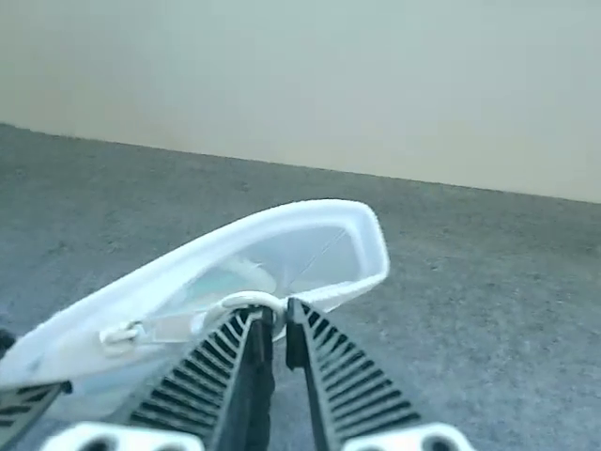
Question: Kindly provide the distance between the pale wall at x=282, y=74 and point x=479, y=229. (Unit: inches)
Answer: 11.0

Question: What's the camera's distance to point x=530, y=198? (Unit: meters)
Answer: 0.490

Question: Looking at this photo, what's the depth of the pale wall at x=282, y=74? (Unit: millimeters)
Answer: 494

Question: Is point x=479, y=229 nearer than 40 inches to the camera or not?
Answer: yes

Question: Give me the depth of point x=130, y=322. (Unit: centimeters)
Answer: 13.1

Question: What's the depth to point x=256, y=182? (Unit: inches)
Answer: 19.9

